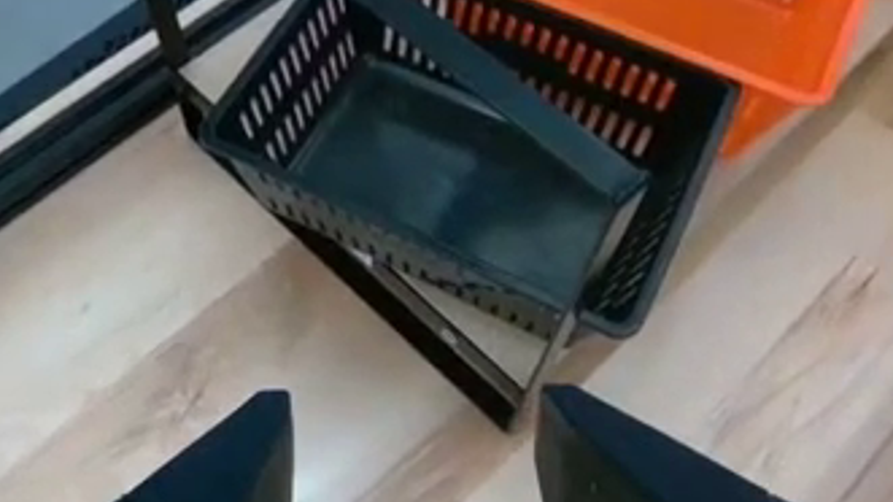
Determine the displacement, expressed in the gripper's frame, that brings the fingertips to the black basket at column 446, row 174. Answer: right 35 millimeters, down 28 millimeters, forward 254 millimeters
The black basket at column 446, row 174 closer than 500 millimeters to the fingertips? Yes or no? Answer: yes
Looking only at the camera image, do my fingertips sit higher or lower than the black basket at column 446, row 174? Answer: lower
